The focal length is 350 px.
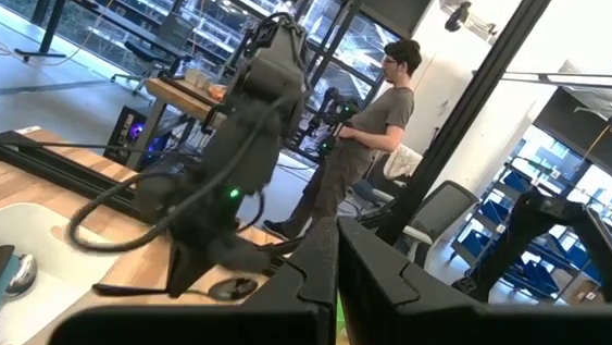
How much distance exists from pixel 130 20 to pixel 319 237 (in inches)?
195.91

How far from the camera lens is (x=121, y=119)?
250.9 cm

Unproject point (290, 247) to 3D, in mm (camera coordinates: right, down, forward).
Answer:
(-30, 151, 710)

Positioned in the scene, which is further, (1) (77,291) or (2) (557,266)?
(2) (557,266)

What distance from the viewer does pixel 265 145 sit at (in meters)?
0.315

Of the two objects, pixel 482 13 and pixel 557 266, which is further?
pixel 557 266

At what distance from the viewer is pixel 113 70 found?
439.2cm

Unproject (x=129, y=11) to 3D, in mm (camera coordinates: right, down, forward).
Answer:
(-2108, -1927, 4190)

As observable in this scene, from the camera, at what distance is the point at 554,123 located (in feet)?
14.503

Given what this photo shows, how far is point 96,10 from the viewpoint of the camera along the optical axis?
163.87 inches

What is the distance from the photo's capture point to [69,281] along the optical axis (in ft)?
1.481

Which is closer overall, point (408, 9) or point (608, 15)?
point (608, 15)

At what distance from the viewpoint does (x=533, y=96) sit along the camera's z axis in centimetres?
392.9

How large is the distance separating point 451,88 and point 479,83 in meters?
4.265

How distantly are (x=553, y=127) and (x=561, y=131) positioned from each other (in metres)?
0.103

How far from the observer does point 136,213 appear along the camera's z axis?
0.665m

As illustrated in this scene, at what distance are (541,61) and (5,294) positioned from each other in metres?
4.313

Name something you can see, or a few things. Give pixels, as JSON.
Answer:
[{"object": "person", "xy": [376, 114]}]
